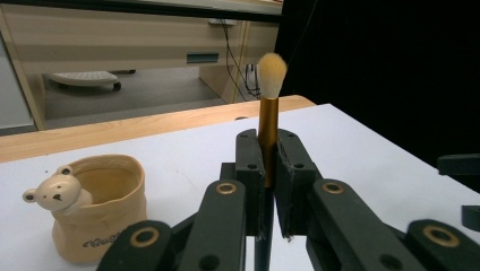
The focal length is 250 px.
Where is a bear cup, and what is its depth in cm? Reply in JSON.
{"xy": [93, 206], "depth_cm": 19.6}
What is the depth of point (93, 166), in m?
0.24
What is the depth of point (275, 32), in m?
1.69
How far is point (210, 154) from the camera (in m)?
0.39
